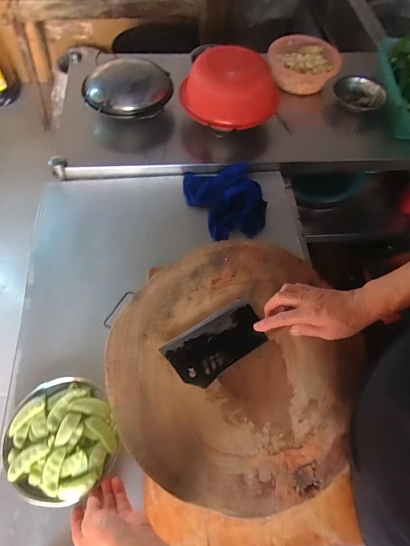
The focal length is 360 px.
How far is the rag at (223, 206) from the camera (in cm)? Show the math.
Opposite edges: (186, 202), (266, 202)
Actual span: about 19.2 cm
Apparent span = 266 - 186 = 80 px
Distance from the camera = focal length * actual span / apparent span = 360 * 19.2 / 80 = 86.4 cm
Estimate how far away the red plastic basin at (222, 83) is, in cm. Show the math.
Opposite edges: (178, 93), (279, 93)
Actual span: about 25.5 cm
Apparent span = 279 - 178 = 101 px
Distance from the camera = focal length * actual span / apparent span = 360 * 25.5 / 101 = 90.9 cm
